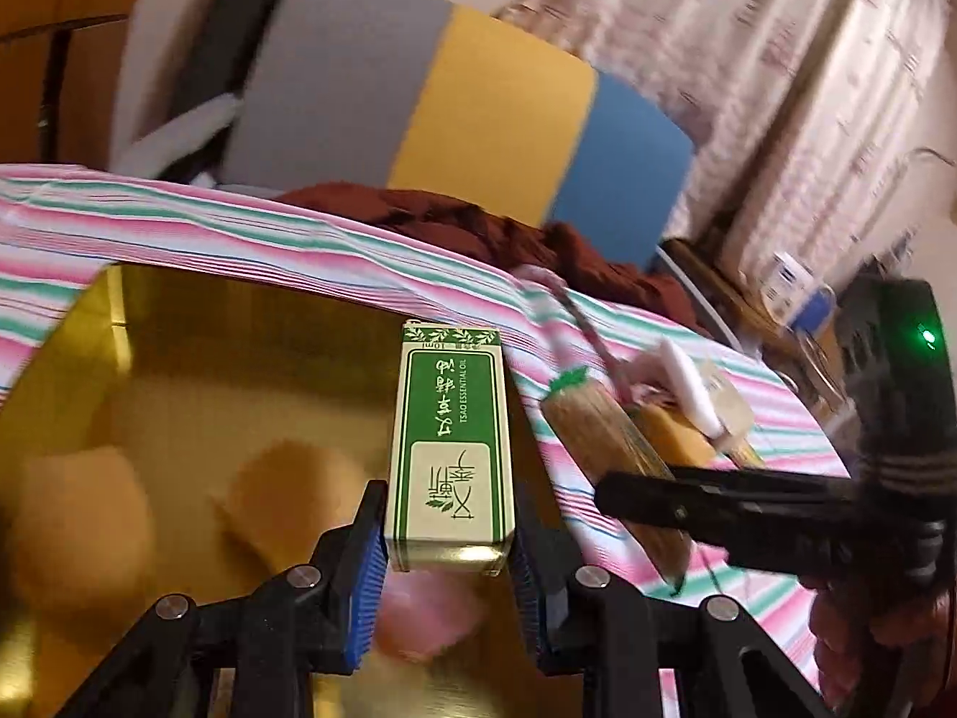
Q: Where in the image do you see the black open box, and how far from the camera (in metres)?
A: not visible
Q: Does the photo show an open gold tin? Answer yes or no.
A: yes
Q: Point to the green-and-cream essential oil box, then give the depth in metres.
A: (453, 442), 0.114 m
